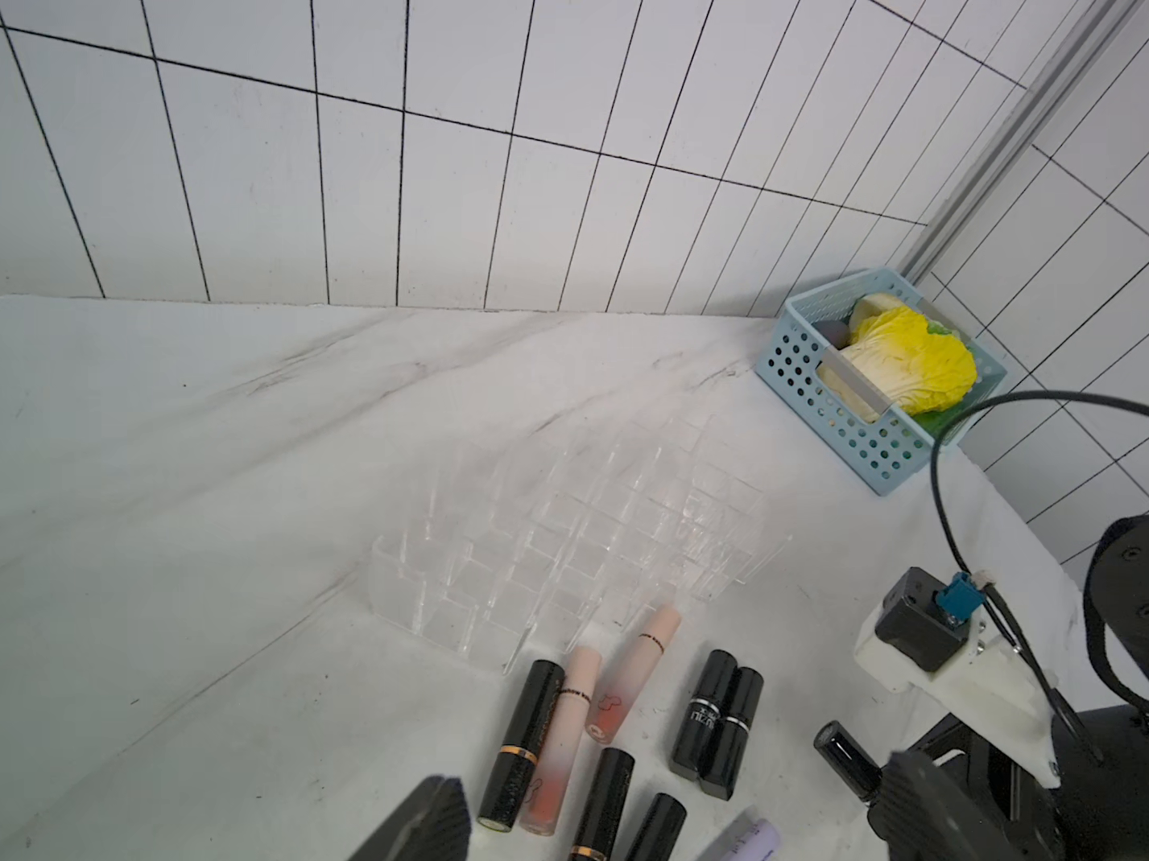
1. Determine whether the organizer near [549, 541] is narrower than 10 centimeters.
no
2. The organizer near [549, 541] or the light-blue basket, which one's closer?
organizer
